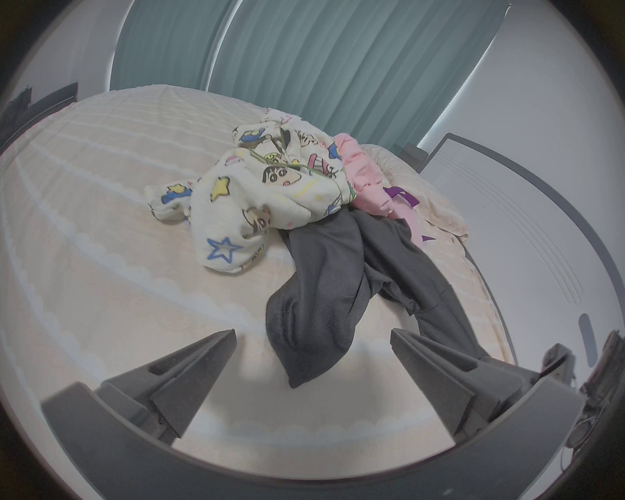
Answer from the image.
> The spot at pixel 194,245 is how far from the spot at pixel 237,301 (inches)? Roughly is fine.
roughly 2 in
> The spot at pixel 194,245 vs the spot at pixel 463,253, which is nearer the lens?
The nearer one is the spot at pixel 194,245.
> Which is closer to where the photo was taken from, the spot at pixel 237,301 or the spot at pixel 326,279?
Looks like the spot at pixel 237,301.
> What's the depth of the spot at pixel 336,216 in this frame (inches)? Roughly is fine.
8 in.
> How far into the scene is the spot at pixel 221,265, counting from the camera (inches)? Roughly is fine.
It's 5 in away.
> Camera distance of the spot at pixel 411,258 (inches)? Roughly is fine.
Estimated at 7 in.
> How far does the spot at pixel 336,216 sit from the spot at pixel 221,265 (inches)? Roughly is fine.
Around 5 in.
> how far away is the spot at pixel 326,279 from the spot at pixel 411,258
Use inches. Roughly is fine.
Close to 4 in.
